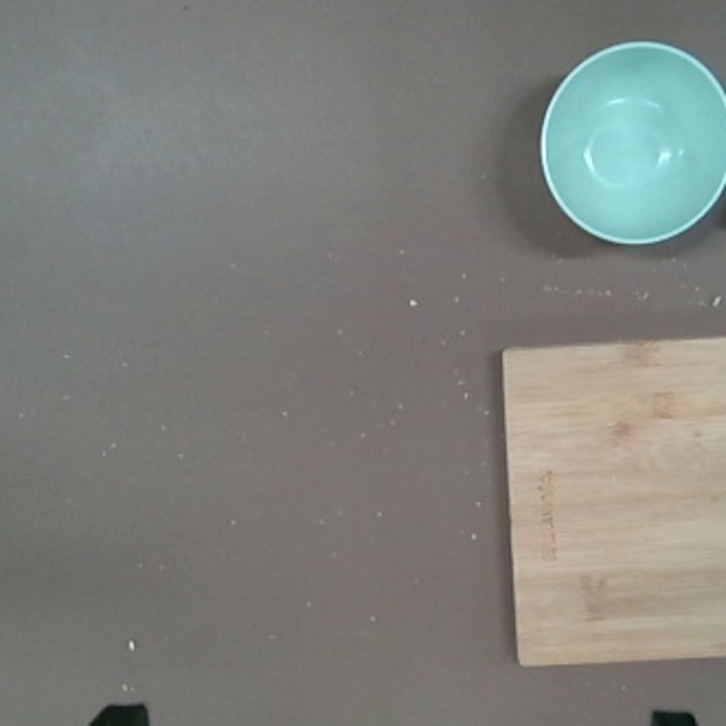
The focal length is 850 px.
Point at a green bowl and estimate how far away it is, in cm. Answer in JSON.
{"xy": [641, 128], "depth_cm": 55.2}
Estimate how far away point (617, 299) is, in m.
0.588
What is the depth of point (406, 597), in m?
0.635
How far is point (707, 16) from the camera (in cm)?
55.1
